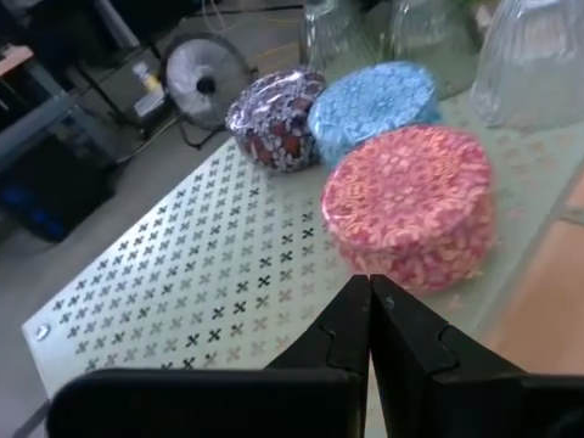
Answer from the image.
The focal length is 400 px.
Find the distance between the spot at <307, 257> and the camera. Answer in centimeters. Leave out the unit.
19.1

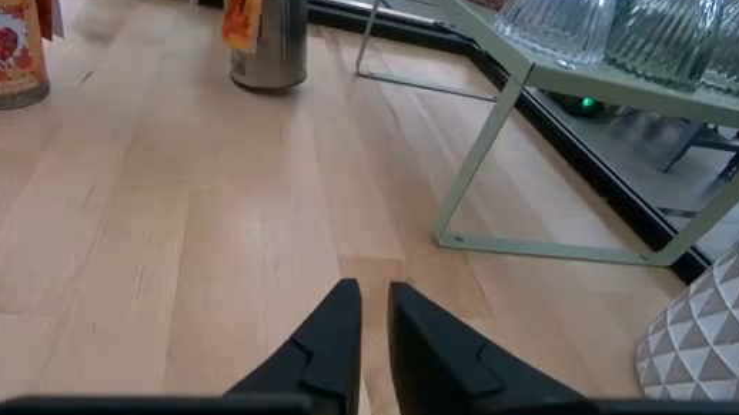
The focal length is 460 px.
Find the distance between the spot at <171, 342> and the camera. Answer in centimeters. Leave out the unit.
20.8

